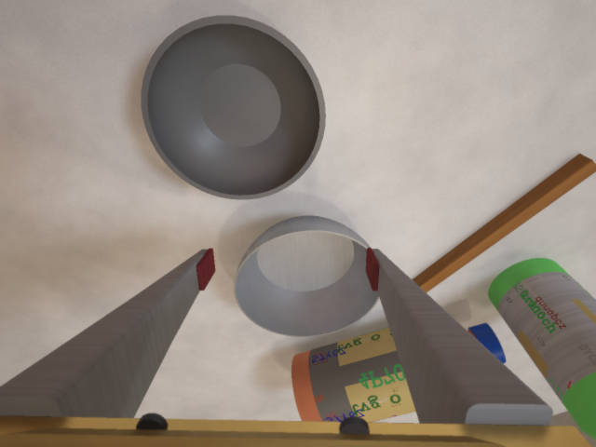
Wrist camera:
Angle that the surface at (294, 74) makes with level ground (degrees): 46°
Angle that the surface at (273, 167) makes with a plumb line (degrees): 43°
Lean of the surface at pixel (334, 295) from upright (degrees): 28°
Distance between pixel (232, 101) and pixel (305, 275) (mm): 129 millimetres
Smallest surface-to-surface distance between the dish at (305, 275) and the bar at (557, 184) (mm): 40 millimetres
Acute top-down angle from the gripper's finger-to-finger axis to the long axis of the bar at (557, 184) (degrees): 50°
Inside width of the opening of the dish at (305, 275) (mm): 90 millimetres
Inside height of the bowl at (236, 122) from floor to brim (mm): 23 millimetres
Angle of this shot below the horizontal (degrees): 55°
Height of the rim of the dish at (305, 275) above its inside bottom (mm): 31 millimetres
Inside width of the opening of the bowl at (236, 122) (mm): 77 millimetres
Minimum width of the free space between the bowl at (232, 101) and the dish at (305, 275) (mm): 21 millimetres
